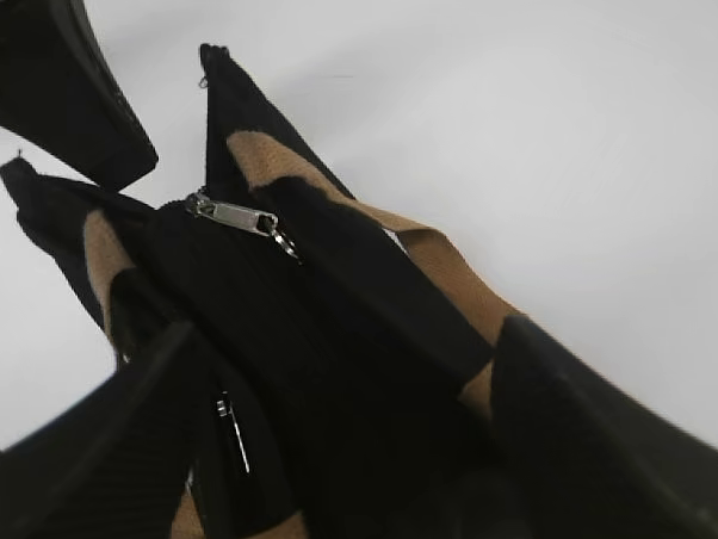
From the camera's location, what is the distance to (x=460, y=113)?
16.17 inches

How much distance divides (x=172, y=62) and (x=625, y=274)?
361 mm

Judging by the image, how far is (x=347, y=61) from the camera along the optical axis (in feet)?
1.43

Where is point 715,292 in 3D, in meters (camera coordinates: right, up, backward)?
(0.208, -0.013, -0.347)

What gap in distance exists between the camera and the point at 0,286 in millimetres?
402

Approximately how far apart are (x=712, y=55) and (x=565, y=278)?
0.19 m

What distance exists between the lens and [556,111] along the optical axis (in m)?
0.40

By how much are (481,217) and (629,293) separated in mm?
100

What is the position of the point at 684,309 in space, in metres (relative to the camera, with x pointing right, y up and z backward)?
(0.191, -0.023, -0.349)

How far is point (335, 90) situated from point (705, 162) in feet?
0.82

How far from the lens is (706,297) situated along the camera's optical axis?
34.8 centimetres

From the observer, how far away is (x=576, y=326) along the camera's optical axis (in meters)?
0.35

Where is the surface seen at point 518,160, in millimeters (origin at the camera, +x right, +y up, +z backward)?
(108, 74, -395)

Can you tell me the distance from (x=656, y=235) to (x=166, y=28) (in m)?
0.39

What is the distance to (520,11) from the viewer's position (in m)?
0.43

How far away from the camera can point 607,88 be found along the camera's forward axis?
0.40 m

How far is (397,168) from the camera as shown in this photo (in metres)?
0.40

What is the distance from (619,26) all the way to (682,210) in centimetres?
14.6
